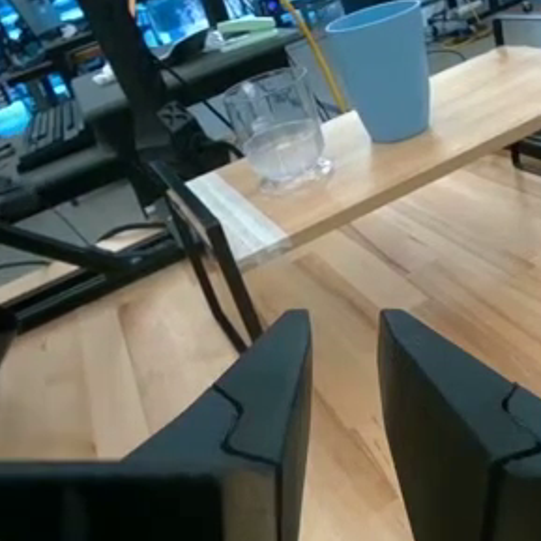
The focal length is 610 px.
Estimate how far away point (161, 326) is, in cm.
66.6
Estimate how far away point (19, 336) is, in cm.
74.5
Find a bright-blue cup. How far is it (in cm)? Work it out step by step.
Location: (382, 66)
Edge pixels: (368, 9), (405, 138)
Size in the image = sqrt((405 - 368)^2 + (138 - 9)^2) = 134 px
True size ≈ 11.5 cm
Depth = focal length * true size / size in the image = 610 * 11.5 / 134 = 52.4 cm
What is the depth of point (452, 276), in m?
0.584
